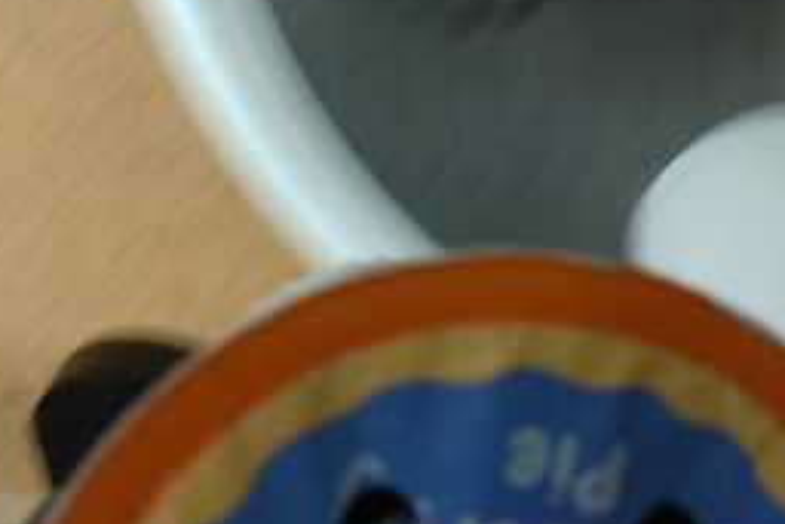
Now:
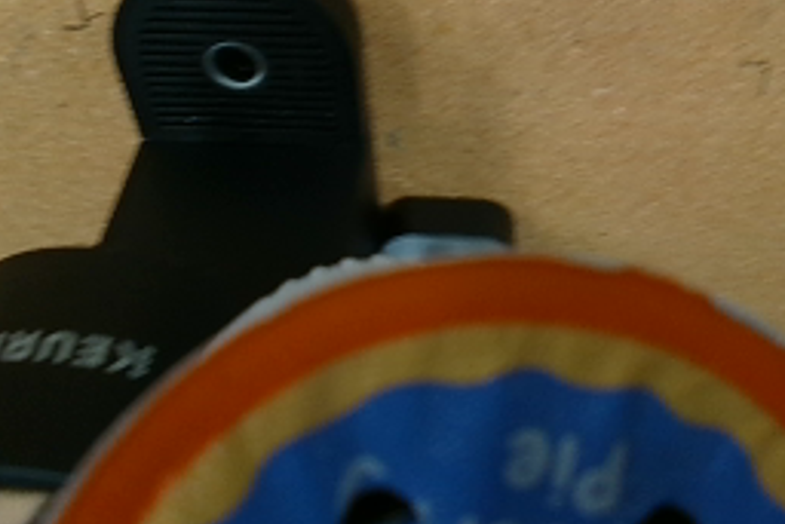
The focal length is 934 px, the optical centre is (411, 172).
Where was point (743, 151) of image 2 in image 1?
out of view
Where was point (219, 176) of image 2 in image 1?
out of view
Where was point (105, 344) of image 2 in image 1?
out of view
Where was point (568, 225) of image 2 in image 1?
out of view
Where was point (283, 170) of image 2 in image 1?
out of view
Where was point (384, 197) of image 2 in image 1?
out of view
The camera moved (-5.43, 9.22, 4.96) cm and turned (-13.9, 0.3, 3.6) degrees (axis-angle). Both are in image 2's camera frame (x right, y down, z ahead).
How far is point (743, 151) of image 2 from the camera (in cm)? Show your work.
Same point in image 1: out of view, so can't triangulate
Depth by eye ≈ 50.3 cm
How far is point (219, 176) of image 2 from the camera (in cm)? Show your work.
Same point in image 1: out of view, so can't triangulate
Depth by eye ≈ 47.3 cm
